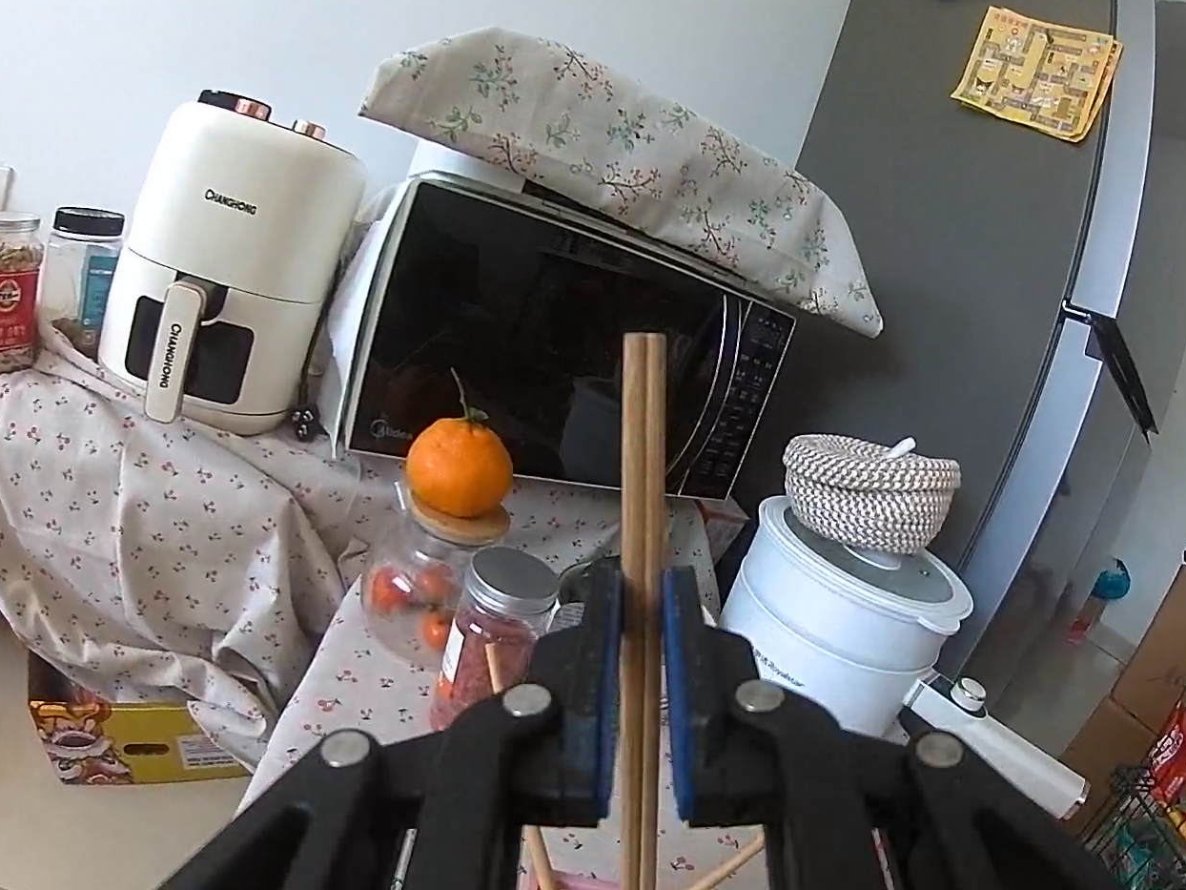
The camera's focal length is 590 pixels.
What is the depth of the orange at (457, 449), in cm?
44.5
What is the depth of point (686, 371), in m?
0.61
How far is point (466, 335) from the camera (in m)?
0.49
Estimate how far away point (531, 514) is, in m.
0.62
